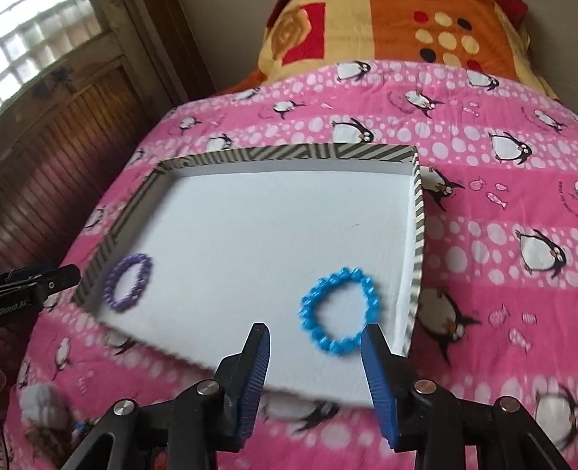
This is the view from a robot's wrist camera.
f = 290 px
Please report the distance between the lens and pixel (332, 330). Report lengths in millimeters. 192 millimeters
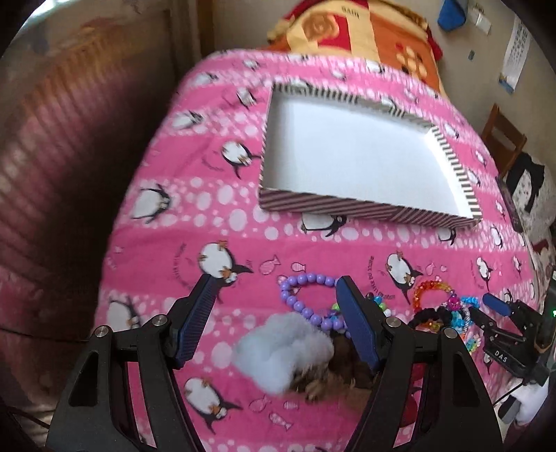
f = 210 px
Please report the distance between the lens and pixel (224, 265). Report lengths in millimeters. 194 millimeters
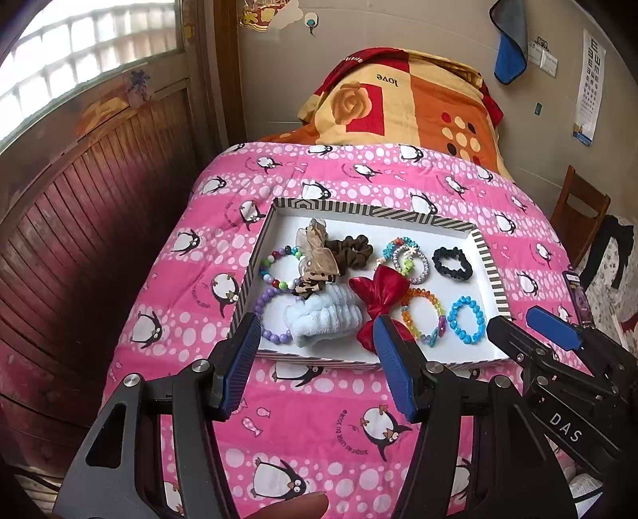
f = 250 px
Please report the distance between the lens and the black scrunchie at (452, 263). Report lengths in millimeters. 329 millimeters
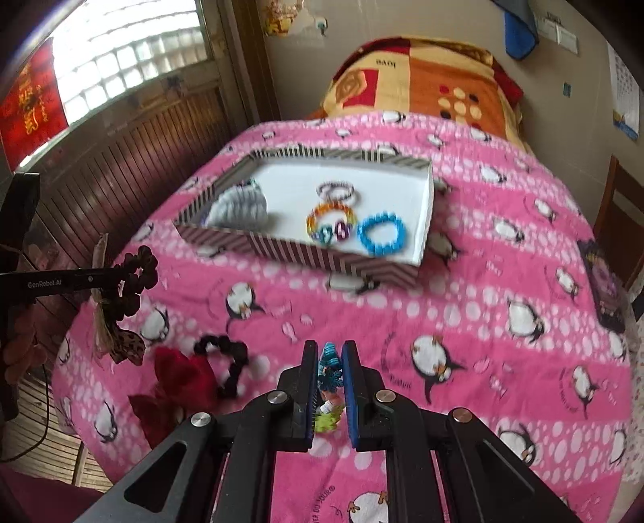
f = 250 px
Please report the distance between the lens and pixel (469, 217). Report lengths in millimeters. 285 millimeters
